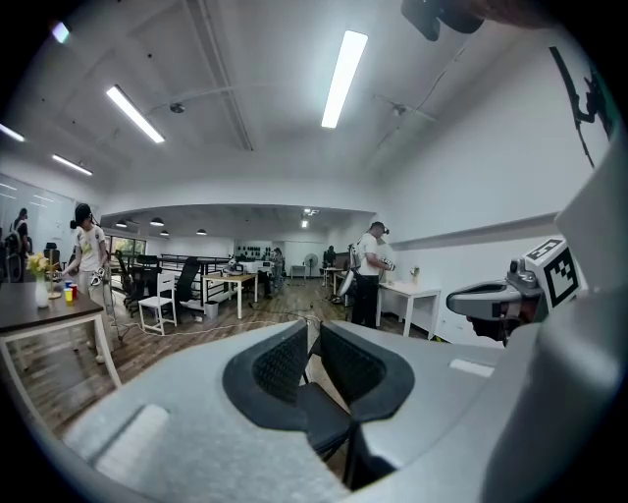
The distance from the camera to point (208, 161) is 2.69 meters.
Between point (316, 121) and point (288, 285), the greater distance from the camera belongs to point (288, 285).
The estimated depth of point (282, 235) from the camera is 5.48 meters.
Out of point (387, 324) and point (425, 197), the one further from the camera is point (387, 324).
From where the picture was taken, point (438, 212) is about 1.71 meters away.
Measured in 3D, the distance from point (425, 197) to point (208, 161) is 4.39 meters.
